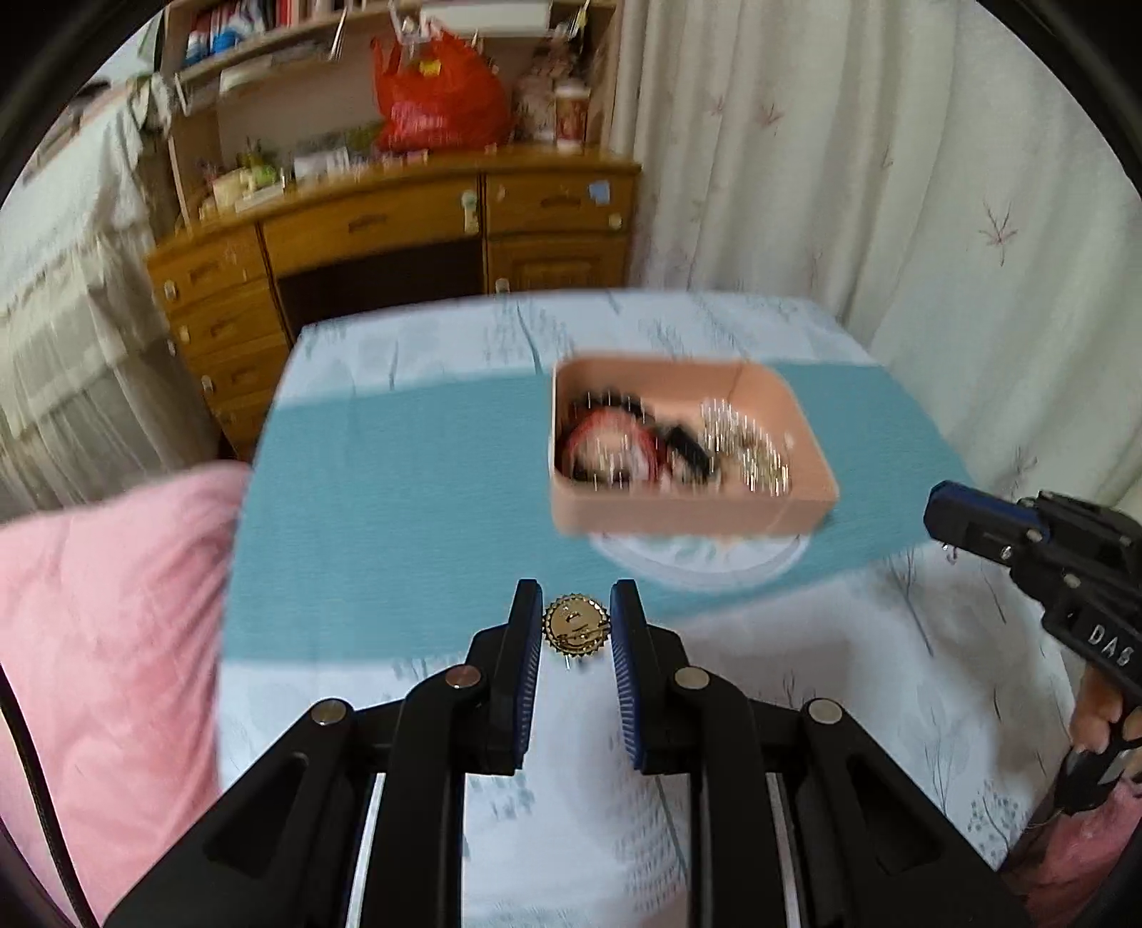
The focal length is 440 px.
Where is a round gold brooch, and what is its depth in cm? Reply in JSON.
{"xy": [574, 625], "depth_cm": 12.3}
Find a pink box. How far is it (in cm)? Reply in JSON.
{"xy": [684, 511], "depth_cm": 24.4}
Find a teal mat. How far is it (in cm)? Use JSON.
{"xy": [400, 500], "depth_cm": 27.4}
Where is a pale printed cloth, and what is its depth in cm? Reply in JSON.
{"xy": [571, 820], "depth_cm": 16.4}
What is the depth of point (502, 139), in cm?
84.9
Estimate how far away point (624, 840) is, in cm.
15.7
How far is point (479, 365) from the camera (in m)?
0.365
